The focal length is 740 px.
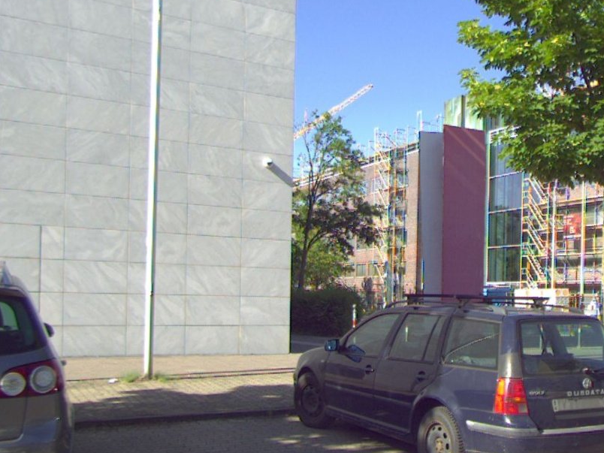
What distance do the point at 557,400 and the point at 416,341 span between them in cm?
174

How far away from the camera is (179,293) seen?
50.4ft

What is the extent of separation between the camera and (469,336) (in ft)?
20.7

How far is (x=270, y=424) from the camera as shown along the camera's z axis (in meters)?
7.80

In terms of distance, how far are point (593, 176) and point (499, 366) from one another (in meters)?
5.11

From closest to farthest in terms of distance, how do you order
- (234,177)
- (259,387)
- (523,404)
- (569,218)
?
(523,404)
(259,387)
(234,177)
(569,218)

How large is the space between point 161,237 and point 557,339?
995cm

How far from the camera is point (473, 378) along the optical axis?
18.2 ft

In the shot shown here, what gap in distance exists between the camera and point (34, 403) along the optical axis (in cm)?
456

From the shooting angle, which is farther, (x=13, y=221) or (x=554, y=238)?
(x=554, y=238)

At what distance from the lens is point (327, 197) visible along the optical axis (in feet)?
172

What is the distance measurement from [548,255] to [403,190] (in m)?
27.2

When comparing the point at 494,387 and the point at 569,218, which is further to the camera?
the point at 569,218

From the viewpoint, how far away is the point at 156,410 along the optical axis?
8.42m

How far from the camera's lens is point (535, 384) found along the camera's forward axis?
539 centimetres

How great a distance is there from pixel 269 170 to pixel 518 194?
153 ft

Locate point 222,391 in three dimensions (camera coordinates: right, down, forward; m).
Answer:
(-1.01, 2.03, 9.55)

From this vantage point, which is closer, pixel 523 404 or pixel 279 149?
pixel 523 404

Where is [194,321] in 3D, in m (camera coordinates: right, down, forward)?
(-2.18, 1.88, 15.43)

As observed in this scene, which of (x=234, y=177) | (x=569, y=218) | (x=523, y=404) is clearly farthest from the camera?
(x=569, y=218)

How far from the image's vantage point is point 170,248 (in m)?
15.3

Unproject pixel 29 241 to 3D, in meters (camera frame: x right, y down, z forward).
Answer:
(-4.94, 0.30, 14.29)

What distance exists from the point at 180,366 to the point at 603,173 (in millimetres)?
6921
